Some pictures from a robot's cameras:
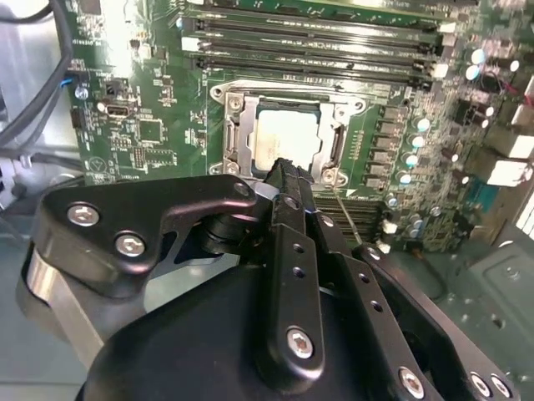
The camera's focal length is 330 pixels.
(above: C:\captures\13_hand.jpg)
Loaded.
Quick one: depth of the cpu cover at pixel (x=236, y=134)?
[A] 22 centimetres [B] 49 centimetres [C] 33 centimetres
[A]
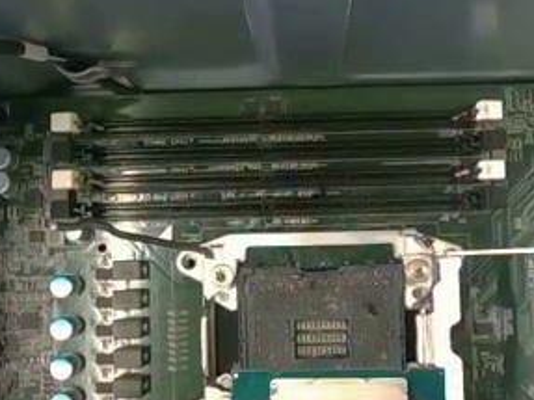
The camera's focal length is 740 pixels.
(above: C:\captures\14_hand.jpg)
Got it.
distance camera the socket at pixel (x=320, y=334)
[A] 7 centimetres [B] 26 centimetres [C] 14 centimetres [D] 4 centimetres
[B]
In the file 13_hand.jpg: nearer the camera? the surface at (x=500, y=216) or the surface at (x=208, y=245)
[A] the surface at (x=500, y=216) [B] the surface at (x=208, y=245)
[B]
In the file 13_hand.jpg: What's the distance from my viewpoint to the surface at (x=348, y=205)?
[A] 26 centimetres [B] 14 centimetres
[A]
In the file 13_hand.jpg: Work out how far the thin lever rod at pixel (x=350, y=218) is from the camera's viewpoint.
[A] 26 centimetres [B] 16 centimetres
[A]
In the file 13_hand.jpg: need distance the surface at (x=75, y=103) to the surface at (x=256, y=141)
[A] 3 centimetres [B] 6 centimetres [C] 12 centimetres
[C]
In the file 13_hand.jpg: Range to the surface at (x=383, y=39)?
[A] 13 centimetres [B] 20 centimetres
[B]
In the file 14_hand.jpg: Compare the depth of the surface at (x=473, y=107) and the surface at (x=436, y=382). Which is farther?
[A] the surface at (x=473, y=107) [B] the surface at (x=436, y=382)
[A]
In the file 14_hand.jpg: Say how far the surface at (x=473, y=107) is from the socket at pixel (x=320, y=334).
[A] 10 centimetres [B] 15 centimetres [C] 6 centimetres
[A]
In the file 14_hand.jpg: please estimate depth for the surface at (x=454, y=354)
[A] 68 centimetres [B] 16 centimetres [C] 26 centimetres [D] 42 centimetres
[C]
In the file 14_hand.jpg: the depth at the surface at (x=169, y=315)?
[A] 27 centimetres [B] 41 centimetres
[A]
